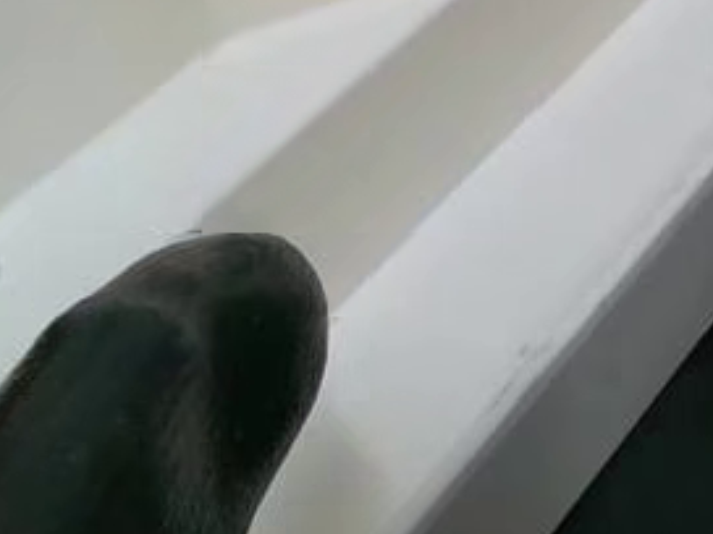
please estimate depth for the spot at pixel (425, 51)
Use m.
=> roughly 0.151 m
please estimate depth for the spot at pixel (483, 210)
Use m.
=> roughly 0.156 m
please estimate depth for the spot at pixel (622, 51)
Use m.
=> roughly 0.168 m
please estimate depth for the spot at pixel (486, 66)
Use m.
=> roughly 0.157 m
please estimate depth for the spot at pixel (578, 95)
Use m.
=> roughly 0.165 m
